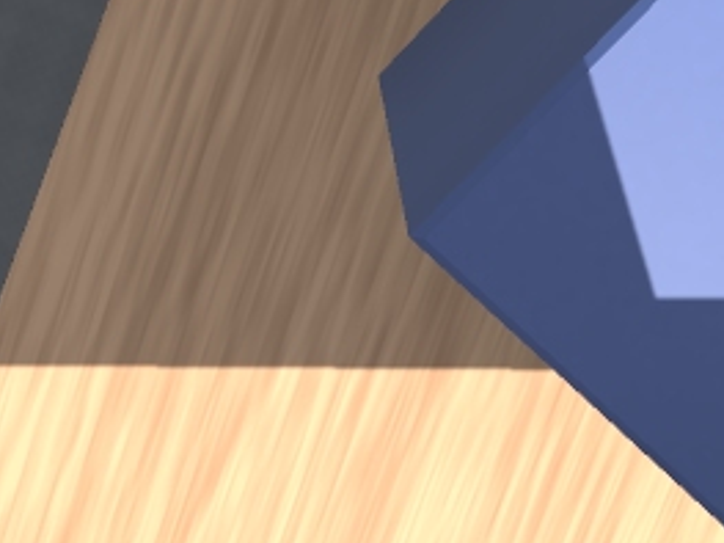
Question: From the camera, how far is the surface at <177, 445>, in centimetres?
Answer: 14.3 cm

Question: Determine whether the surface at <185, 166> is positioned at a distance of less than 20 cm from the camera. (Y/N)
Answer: Y

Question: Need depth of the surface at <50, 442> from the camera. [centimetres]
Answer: 14.2 cm

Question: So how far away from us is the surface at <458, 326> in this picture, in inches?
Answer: 5.5 in

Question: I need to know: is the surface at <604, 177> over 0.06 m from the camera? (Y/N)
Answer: Y

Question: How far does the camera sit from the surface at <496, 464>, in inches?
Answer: 5.7 in

